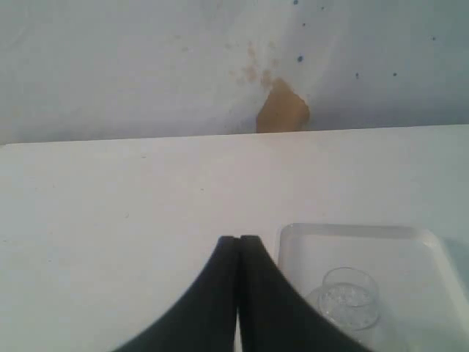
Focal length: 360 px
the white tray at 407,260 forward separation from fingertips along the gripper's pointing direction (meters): 0.22
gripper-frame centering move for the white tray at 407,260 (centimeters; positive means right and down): [+18, +16]
